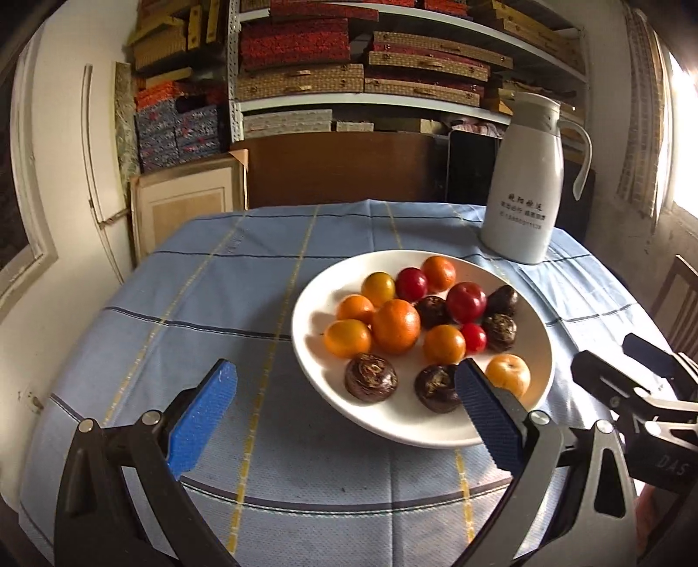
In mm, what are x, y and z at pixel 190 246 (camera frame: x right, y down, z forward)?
(-284, -75, 432)

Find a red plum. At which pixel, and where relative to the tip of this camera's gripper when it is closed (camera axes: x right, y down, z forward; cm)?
(466, 302), offset (11.3, -2.1, 10.3)

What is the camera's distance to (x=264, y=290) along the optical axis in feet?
1.088

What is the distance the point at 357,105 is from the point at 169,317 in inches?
45.37

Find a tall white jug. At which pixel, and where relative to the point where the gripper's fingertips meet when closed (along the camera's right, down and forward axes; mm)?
(524, 192), offset (287, -187, 211)

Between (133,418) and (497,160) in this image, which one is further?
(497,160)

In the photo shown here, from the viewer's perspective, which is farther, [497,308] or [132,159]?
[132,159]

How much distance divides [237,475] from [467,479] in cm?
16.7

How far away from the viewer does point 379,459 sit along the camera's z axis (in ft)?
0.538

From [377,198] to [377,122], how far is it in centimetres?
36.6

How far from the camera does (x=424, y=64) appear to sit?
0.789 metres

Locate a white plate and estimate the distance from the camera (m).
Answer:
[312, 288], 0.273 m

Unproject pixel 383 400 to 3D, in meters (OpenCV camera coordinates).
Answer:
(0.029, 0.087, 0.191)

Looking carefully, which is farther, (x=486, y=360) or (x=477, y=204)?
(x=477, y=204)

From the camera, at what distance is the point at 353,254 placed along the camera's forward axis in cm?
40.9

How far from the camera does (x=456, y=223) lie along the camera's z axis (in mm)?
512

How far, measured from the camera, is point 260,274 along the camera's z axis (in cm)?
36.1

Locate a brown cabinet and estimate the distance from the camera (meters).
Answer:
[340,166], 1.059 meters

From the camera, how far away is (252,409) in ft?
0.647

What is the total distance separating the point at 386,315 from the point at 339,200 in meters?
0.994

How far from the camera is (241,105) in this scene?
898 mm
